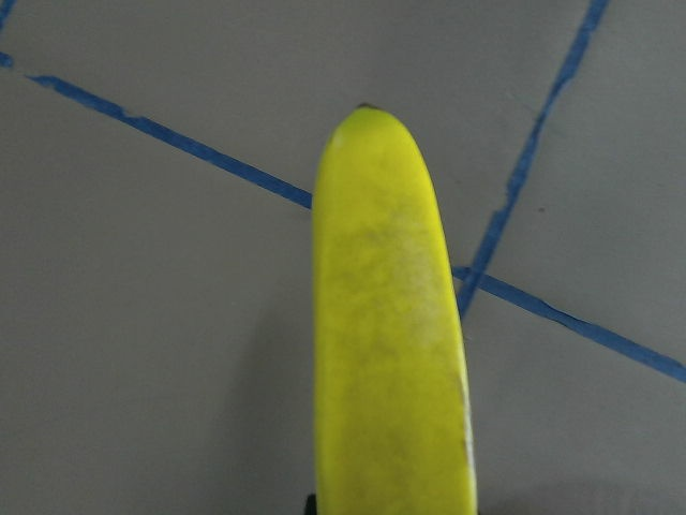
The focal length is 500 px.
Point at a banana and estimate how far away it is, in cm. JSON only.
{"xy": [391, 392], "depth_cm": 14.0}
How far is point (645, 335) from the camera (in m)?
0.30
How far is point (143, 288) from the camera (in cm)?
35.0
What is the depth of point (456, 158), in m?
0.33
